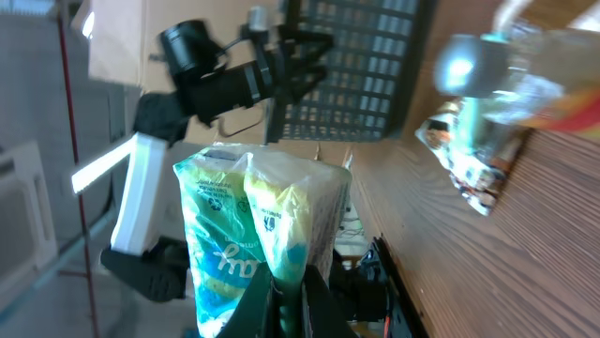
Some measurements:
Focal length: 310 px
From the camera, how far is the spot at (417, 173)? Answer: Approx. 53.3 centimetres.
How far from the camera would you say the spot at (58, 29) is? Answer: Approx. 250.7 centimetres.
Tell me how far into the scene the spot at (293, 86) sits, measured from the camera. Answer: Approx. 47.4 centimetres.
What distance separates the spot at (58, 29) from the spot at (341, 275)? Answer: Approx. 316.6 centimetres.
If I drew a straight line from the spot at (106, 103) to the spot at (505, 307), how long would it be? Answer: Approx. 360.7 centimetres.
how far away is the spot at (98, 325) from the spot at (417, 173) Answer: Approx. 483.3 centimetres.
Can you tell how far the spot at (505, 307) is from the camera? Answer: Approx. 30.4 centimetres.
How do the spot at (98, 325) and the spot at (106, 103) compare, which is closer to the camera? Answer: The spot at (106, 103).
